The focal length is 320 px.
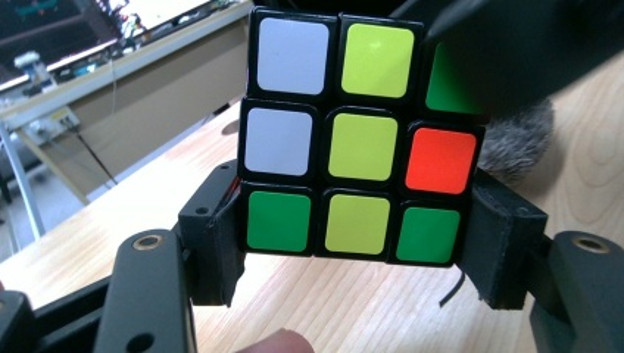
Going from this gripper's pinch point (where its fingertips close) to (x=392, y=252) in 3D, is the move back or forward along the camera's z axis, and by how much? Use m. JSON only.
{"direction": "back", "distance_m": 0.026}

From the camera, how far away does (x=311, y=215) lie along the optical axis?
8.6 cm

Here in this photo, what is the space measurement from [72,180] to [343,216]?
1.575 meters

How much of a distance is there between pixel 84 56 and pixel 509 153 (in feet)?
5.917

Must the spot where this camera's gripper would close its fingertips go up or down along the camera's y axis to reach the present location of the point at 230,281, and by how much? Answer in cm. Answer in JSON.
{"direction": "down", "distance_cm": 2.0}

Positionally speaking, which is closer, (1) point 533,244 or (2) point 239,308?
(1) point 533,244

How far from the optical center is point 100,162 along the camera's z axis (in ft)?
4.387

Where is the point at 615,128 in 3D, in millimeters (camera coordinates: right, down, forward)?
(197, -30, 204)

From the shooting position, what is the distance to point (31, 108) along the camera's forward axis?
1178 mm

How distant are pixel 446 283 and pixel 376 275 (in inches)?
1.45

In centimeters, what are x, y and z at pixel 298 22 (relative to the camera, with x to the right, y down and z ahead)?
(-0.3, -3.5, 7.3)

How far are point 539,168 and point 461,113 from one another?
164 millimetres

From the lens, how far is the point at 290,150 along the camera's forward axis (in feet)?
0.272

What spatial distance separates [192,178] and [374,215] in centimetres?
31.5

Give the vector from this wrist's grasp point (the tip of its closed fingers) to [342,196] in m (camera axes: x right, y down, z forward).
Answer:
(-0.002, -0.001, -0.028)

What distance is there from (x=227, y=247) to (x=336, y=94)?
0.152ft

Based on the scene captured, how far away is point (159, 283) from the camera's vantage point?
2.26 inches

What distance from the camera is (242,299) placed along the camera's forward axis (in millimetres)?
197

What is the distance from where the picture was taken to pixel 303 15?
73mm

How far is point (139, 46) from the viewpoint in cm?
149.8

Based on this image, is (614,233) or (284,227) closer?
(284,227)

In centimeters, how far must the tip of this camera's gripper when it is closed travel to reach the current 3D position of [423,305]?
8.5

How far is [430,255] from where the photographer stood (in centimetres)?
8.5

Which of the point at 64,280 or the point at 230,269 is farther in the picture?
the point at 64,280

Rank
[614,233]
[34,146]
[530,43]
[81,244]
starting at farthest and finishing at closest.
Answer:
[34,146], [81,244], [614,233], [530,43]

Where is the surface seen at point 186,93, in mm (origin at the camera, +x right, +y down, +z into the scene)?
(-607, -404, 1555)

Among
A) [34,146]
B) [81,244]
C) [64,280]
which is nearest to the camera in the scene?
[64,280]
